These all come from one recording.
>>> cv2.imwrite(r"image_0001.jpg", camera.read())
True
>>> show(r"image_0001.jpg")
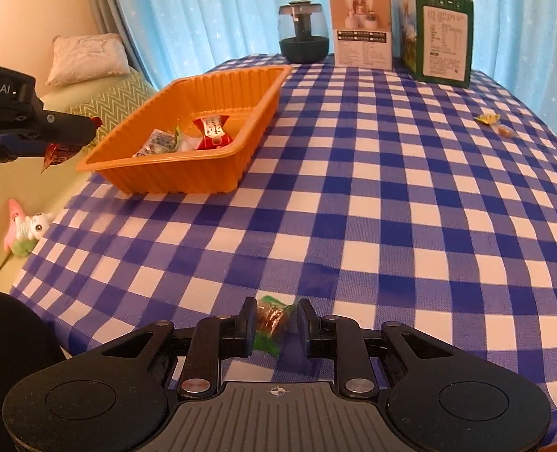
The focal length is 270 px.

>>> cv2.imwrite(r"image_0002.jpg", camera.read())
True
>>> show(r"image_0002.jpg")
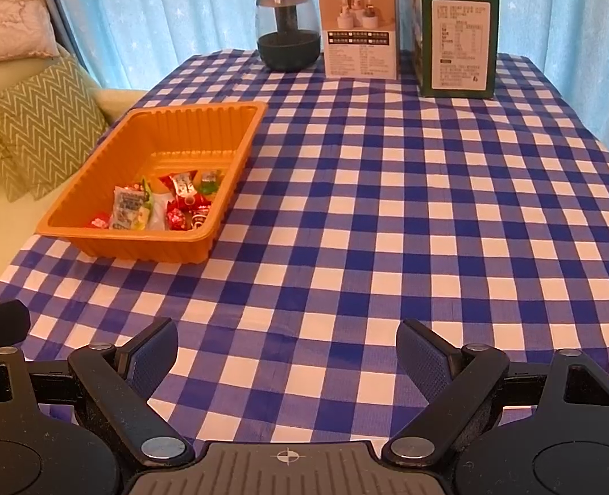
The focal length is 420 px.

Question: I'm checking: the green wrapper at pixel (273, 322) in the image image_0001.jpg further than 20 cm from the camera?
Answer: no

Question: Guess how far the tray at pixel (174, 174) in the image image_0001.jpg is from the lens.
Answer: It's about 26 cm away.

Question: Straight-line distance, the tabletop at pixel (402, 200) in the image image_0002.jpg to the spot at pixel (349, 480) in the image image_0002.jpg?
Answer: Roughly 45 cm.

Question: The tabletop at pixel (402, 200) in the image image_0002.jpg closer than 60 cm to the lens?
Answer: yes

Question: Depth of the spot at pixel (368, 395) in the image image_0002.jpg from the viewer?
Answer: Close to 32 cm.

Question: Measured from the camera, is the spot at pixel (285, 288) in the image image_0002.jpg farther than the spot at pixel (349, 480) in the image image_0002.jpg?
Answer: yes

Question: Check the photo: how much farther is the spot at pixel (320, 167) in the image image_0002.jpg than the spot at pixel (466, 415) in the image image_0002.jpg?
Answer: It's 47 cm deeper.

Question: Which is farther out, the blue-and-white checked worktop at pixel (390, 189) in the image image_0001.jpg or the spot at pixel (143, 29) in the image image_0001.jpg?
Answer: The spot at pixel (143, 29) in the image image_0001.jpg is further.

